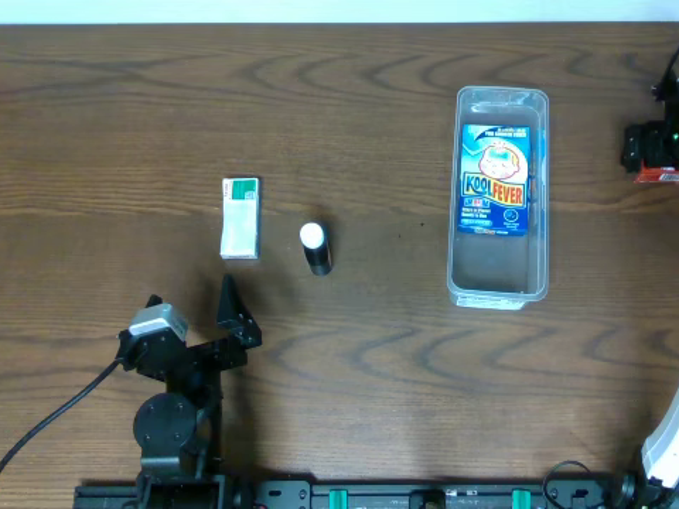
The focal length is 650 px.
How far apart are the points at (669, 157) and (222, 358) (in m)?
0.640
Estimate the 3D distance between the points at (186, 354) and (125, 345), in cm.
7.6
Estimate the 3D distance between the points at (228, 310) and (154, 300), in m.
0.121
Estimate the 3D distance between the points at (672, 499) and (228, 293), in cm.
52.2
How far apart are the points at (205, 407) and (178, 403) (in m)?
0.078
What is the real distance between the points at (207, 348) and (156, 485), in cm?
14.7
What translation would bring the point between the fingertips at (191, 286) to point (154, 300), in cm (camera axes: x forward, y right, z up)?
0.4, -4.5, -1.7
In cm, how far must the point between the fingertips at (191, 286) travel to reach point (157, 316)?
5.4
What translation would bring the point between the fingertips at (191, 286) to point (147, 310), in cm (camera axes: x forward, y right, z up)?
-1.6, -4.6, -2.7
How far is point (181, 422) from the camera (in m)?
0.590
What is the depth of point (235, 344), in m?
0.729
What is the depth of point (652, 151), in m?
0.884
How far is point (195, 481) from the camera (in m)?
0.652
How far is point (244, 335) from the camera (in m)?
0.712
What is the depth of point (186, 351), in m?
0.687
